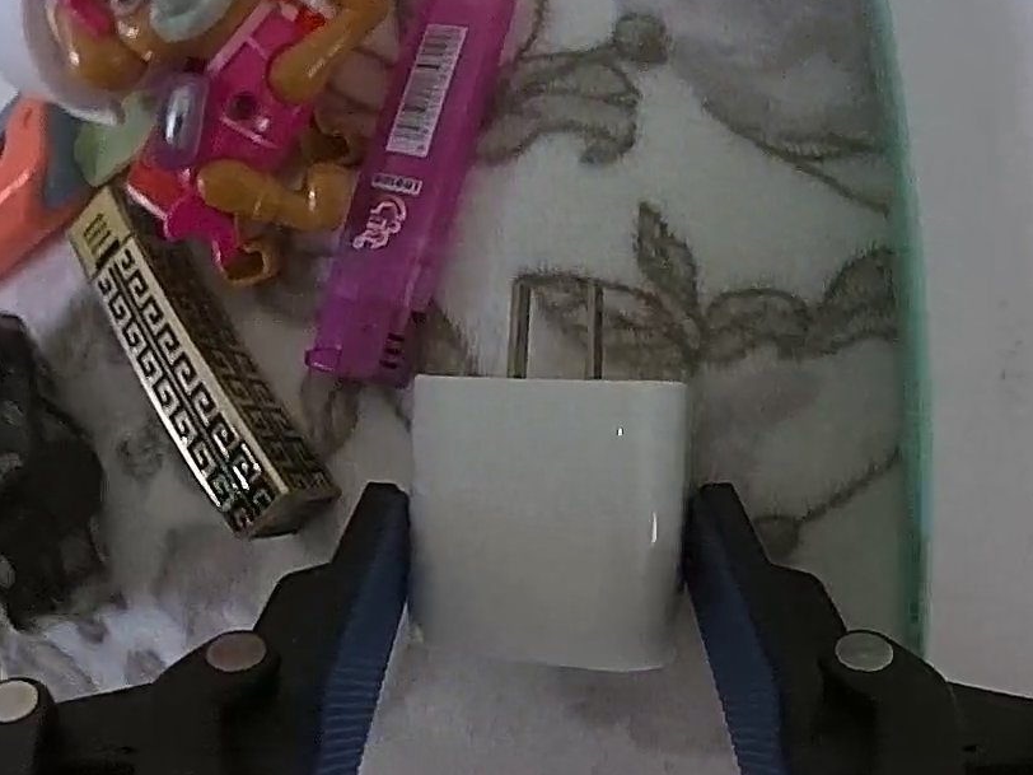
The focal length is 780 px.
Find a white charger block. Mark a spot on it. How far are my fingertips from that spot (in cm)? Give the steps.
Where the fingertips would meet: at (547, 515), depth ≈ 12.9 cm
White charger block: at (543, 484), depth ≈ 10.7 cm
Forward = object depth − fingertip depth = 10.7 − 12.9 = -2.2 cm
Right of the fingertips ≈ -0.1 cm
Down from the fingertips ≈ -1.1 cm
Straight-line distance = √(forward² + right² + down²) = √((-2.2)² + (-0.1)² + (-1.1)²) = 2.5 cm
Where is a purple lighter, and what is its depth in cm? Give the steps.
Location: (396, 232)
Edges: (366, 164), (461, 192)
Apparent span = √((461 − 366)² + (192 − 164)²) = 99 px
True span ≈ 1.8 cm
Depth = focal length × true span ÷ apparent span = 780 × 1.8 ÷ 99 = 14.2 cm
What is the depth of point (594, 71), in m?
0.144
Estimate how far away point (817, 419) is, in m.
0.123
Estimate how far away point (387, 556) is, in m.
0.106
